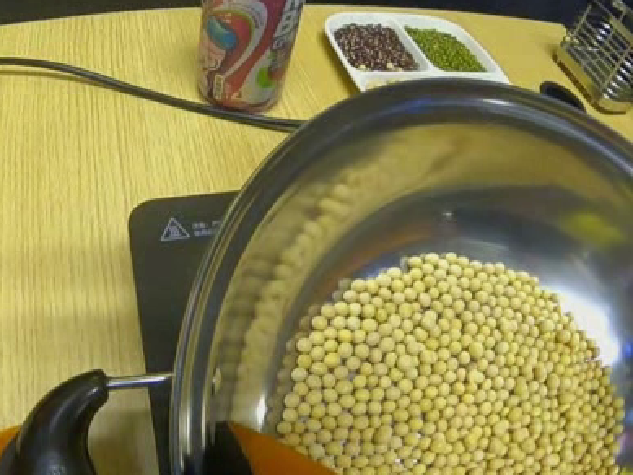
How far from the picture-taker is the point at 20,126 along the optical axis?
0.295 meters

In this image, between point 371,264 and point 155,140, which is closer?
point 371,264

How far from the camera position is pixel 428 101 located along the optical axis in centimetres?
19.6

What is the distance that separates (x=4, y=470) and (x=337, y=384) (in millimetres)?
130

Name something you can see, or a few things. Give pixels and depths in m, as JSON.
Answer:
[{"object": "induction cooktop", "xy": [170, 252], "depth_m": 0.226}, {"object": "steel pot", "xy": [487, 196], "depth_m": 0.243}]

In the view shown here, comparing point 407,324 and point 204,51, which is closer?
point 407,324

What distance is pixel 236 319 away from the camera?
6.44 inches

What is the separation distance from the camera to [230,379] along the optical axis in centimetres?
16.2

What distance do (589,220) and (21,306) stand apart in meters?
0.300

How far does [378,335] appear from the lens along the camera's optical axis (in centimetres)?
21.6

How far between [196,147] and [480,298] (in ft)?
0.653

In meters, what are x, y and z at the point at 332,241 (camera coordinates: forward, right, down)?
(0.209, 0.007, 0.002)

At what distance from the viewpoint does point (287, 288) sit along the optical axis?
0.194 m

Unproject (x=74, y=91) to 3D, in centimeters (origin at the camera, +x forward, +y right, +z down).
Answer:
(32.2, -16.5, -11.8)

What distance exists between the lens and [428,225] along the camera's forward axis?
0.790ft

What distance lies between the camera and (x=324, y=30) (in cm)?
39.3

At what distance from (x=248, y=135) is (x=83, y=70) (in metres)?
0.132
